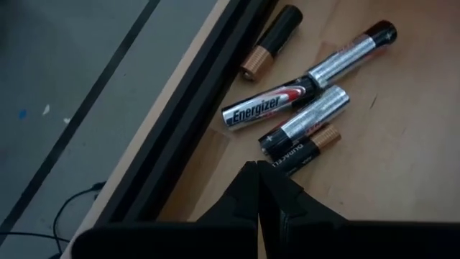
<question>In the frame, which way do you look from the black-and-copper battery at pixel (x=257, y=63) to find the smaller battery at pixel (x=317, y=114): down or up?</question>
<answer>down</answer>
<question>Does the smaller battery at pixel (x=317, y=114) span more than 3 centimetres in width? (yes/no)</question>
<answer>no</answer>
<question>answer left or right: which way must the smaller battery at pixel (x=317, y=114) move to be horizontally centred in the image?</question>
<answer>left</answer>
